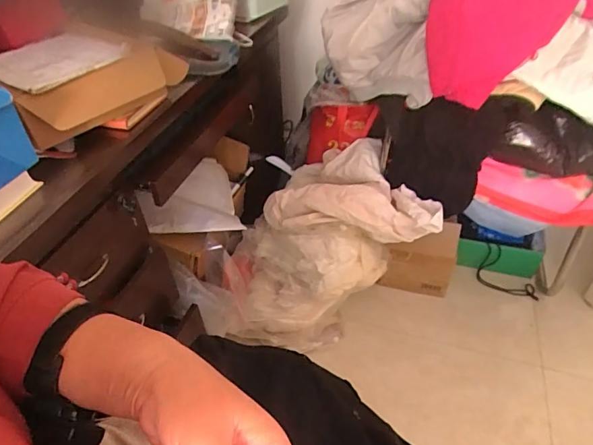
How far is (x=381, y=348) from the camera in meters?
1.270

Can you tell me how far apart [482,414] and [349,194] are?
674mm

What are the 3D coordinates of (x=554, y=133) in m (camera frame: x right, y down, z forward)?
(0.597, -0.208, 1.020)

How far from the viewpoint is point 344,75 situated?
4.129 feet

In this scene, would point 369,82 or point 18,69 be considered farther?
point 369,82

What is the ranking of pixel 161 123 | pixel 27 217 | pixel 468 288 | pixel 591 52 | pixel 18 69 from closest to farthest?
1. pixel 27 217
2. pixel 18 69
3. pixel 161 123
4. pixel 591 52
5. pixel 468 288

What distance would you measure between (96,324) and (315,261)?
2.619 ft

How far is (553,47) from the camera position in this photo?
3.208 ft

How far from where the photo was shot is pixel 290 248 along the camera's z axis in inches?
44.30

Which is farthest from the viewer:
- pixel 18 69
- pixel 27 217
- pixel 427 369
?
pixel 427 369

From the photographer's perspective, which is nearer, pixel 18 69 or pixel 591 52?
pixel 18 69

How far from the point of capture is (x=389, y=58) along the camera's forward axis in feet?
3.758

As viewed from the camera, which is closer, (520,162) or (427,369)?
(520,162)

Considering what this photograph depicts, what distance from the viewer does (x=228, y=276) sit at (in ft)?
3.826

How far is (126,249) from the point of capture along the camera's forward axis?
818mm

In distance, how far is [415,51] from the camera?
107.0cm

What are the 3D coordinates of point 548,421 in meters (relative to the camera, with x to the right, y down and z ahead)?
(0.632, 0.503, 1.100)

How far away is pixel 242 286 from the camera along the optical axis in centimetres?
117.3

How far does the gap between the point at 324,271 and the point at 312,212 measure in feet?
0.580

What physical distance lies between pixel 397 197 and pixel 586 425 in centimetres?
72.2

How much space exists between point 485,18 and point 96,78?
0.876 metres

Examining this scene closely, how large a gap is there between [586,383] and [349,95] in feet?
3.349

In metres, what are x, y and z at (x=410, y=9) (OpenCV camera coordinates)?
(0.295, -0.559, 1.113)
